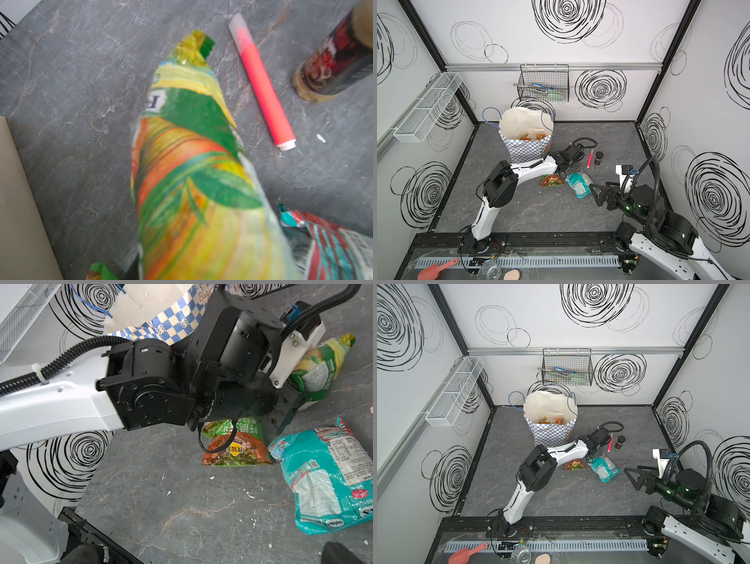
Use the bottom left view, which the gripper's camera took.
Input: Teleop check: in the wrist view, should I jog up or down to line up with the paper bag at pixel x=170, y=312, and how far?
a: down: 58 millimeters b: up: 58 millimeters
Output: b
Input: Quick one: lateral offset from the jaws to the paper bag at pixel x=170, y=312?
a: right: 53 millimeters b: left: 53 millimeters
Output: b
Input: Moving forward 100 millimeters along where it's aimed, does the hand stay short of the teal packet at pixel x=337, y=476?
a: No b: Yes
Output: b
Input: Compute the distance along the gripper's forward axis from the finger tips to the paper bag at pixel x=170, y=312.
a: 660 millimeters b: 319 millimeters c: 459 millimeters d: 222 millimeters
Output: b
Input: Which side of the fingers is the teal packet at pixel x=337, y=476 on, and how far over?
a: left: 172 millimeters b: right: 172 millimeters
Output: b
